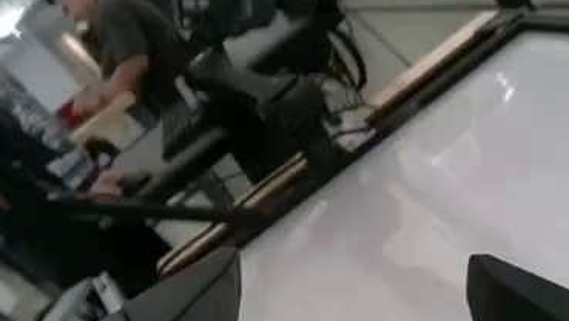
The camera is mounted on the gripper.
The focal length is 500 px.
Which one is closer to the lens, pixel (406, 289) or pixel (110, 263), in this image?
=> pixel (406, 289)
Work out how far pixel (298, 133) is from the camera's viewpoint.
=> approx. 77.0 cm
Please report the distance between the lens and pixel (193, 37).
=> approx. 55.4 cm
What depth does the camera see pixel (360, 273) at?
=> approx. 56.3 cm
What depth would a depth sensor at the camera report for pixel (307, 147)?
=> approx. 78.2 cm
